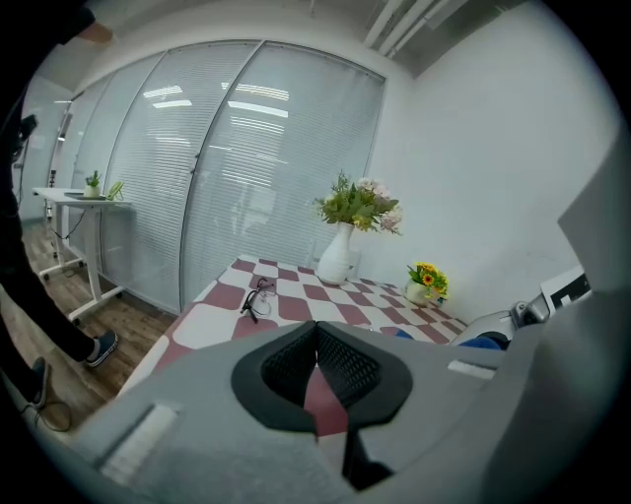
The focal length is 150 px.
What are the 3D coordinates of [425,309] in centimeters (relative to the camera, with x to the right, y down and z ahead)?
(39.9, 21.4, 44.9)

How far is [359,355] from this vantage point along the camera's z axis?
0.060 metres

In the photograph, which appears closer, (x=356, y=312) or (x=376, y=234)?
(x=356, y=312)

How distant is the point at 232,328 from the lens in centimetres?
18.1

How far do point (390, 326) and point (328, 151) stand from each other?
1021 millimetres

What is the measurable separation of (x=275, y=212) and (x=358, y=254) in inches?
24.50

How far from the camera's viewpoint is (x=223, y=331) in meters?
0.169

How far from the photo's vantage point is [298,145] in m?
0.835

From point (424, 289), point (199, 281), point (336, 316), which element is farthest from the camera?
point (199, 281)

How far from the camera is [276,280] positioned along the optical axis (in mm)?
389

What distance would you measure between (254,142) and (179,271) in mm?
1030

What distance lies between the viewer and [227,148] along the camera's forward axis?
0.754 metres

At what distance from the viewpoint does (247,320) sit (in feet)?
0.685

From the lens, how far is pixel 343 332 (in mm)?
90

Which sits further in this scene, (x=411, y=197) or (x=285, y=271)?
(x=411, y=197)

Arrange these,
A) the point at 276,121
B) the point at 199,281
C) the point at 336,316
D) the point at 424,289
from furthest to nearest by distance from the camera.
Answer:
the point at 199,281 > the point at 276,121 > the point at 424,289 > the point at 336,316

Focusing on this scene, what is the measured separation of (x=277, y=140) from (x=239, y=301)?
98.2 centimetres

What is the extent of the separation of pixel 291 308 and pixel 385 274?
0.757 m

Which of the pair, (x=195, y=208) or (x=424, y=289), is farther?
(x=195, y=208)

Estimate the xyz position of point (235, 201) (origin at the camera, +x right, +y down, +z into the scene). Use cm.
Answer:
(-50.4, -31.4, 84.2)

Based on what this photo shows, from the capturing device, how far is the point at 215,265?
0.900 m

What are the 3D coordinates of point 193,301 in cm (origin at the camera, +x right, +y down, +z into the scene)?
(-19.9, 8.3, 19.6)

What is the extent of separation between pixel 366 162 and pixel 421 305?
3.118ft
